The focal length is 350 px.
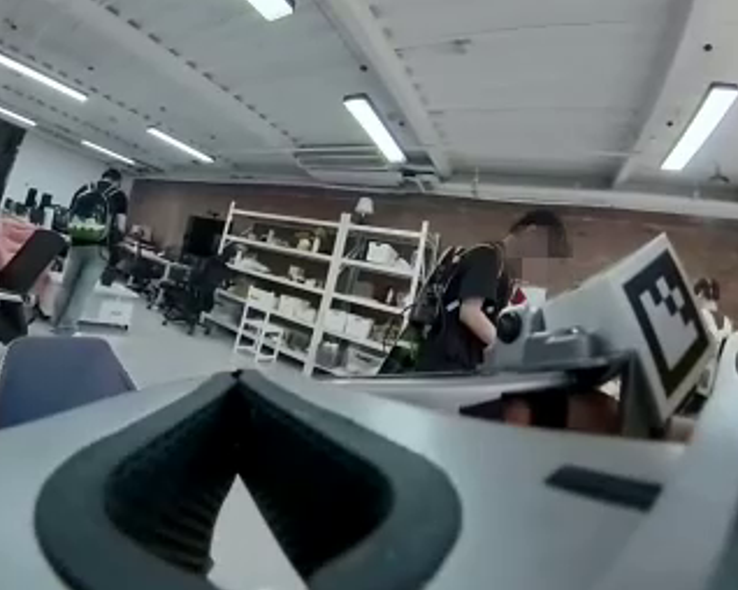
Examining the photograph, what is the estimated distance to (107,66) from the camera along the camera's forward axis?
2536 millimetres

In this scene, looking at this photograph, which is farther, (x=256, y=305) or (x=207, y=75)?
(x=256, y=305)

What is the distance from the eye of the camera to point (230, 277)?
4.736 m

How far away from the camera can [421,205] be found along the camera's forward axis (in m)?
4.688

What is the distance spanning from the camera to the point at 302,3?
6.067ft

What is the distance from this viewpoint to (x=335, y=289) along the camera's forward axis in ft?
14.828

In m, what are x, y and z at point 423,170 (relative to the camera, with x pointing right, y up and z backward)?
(0.711, 1.449, -4.237)

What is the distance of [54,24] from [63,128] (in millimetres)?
2123

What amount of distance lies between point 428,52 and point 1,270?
3.278 metres

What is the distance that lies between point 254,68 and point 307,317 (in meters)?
2.965

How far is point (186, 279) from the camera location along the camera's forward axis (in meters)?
4.536

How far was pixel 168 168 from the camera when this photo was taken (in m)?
4.576

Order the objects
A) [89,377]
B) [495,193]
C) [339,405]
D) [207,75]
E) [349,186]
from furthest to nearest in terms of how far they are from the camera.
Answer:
[349,186], [495,193], [207,75], [89,377], [339,405]

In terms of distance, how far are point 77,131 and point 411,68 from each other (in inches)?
180.81

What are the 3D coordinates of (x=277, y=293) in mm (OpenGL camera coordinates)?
(-1191, -10, -4653)

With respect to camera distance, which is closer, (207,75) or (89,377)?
(89,377)

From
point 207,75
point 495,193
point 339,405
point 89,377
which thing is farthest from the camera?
point 495,193

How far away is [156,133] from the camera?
12.236ft

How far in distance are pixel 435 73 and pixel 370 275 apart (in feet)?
8.259

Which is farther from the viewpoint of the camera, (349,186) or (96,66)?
(349,186)

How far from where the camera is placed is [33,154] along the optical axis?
3.076 metres

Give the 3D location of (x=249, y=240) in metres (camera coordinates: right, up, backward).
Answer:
(-1.608, 0.721, -4.626)

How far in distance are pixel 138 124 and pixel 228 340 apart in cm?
340.3
